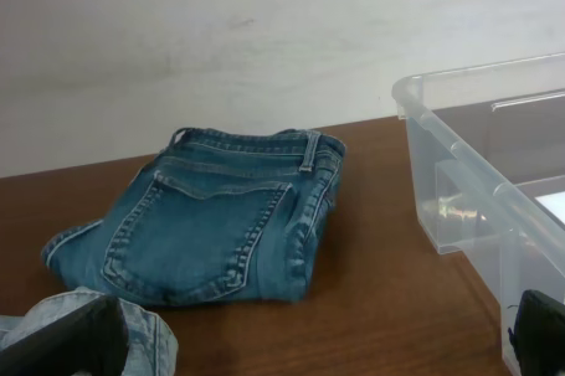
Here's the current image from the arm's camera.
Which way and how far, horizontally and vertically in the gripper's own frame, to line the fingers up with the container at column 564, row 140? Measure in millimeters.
It's 243 mm right and 77 mm down in the gripper's frame.

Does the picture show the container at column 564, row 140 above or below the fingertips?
The container at column 564, row 140 appears above the fingertips in the picture.

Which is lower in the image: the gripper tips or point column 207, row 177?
In the image, the gripper tips appear lower than point column 207, row 177.

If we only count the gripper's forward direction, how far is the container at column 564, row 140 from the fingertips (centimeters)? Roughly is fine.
Around 31 cm forward.

